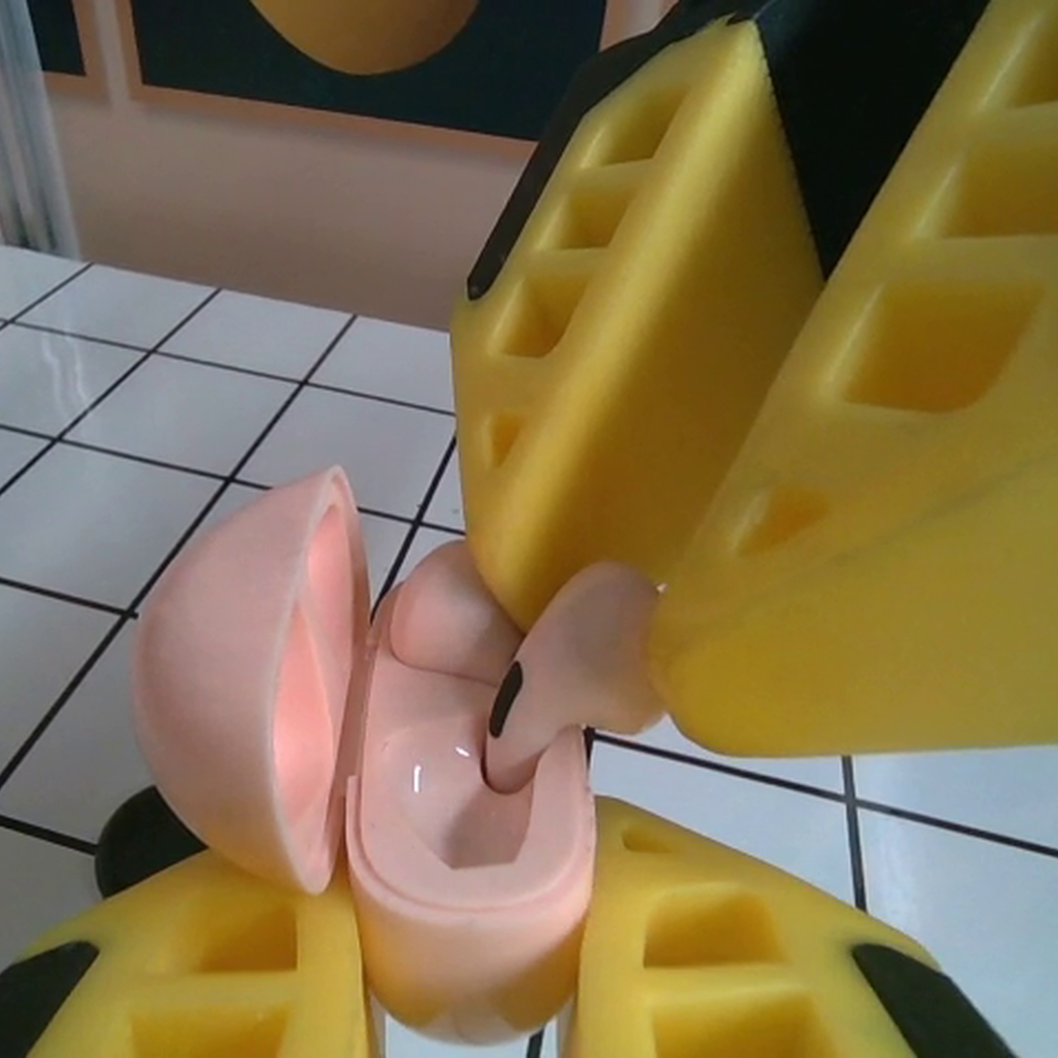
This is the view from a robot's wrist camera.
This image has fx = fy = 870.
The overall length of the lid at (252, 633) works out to 3.3cm.
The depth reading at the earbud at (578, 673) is 7.5cm.
